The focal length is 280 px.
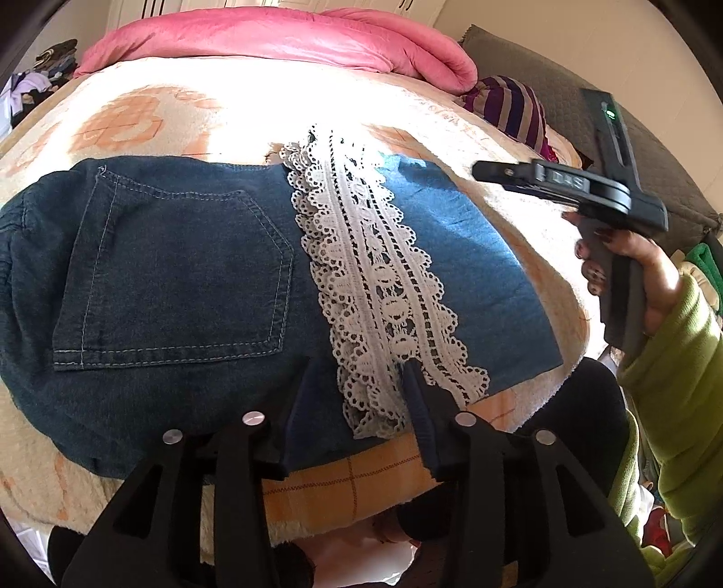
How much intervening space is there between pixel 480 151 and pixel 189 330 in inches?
20.77

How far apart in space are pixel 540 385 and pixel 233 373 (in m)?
0.21

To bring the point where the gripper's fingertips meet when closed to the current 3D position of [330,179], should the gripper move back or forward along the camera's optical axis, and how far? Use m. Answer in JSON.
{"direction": "forward", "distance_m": 0.029}

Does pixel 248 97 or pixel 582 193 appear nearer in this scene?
pixel 582 193

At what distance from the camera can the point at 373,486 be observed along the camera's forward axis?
109 millimetres

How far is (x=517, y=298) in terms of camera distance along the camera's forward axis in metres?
0.17

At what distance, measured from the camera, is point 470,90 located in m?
0.99

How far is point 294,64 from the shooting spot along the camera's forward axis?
0.47m

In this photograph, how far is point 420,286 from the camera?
144 millimetres

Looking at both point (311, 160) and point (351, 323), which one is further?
point (311, 160)

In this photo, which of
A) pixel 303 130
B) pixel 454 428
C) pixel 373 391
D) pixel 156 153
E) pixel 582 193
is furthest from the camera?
pixel 303 130

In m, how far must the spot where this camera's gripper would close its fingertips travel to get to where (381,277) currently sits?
0.05

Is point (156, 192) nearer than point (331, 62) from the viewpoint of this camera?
Yes

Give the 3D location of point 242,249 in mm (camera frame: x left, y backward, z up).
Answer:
(60, -131, 25)

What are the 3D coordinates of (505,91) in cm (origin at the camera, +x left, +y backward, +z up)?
(-62.5, -81.4, 88.3)

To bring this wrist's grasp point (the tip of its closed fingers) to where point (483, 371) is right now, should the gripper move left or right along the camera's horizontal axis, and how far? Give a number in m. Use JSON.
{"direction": "right", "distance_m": 0.067}

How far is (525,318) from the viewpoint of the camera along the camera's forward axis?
16.8 cm

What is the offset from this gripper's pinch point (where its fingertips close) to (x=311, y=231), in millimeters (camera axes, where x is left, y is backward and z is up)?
(26, -16, 71)

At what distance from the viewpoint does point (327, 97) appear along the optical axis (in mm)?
348

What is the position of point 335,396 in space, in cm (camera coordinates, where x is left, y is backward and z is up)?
(1.0, -11.2, -4.2)

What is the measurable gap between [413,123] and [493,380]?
0.42 metres

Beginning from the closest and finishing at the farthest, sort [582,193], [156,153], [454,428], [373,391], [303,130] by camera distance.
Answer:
[454,428]
[373,391]
[582,193]
[156,153]
[303,130]

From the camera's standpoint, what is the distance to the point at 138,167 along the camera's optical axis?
0.12m

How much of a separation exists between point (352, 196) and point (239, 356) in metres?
0.11

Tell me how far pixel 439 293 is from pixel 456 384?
0.05 m

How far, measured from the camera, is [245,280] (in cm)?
12.4
